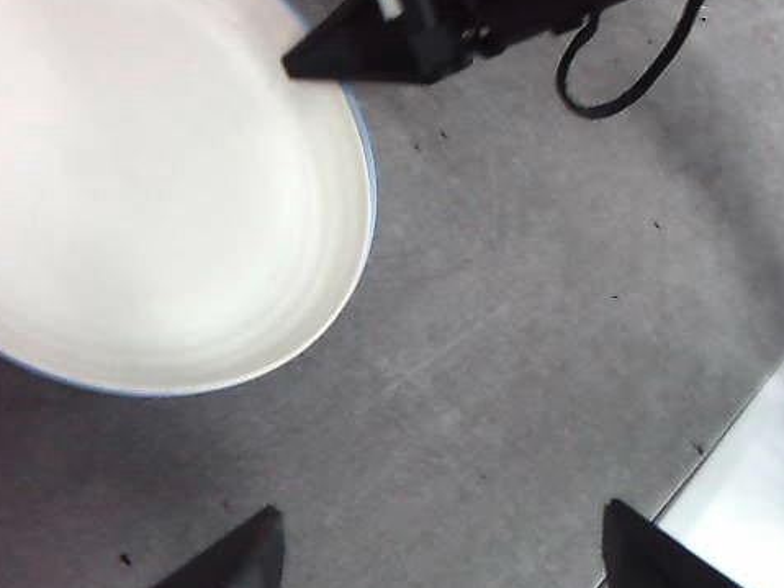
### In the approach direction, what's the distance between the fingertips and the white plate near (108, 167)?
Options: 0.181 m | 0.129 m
0.181 m

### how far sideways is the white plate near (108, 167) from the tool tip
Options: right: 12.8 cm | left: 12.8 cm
left: 12.8 cm

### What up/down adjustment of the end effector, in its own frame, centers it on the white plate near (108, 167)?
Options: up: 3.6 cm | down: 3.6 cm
up: 3.6 cm

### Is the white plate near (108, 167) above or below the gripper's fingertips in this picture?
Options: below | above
above

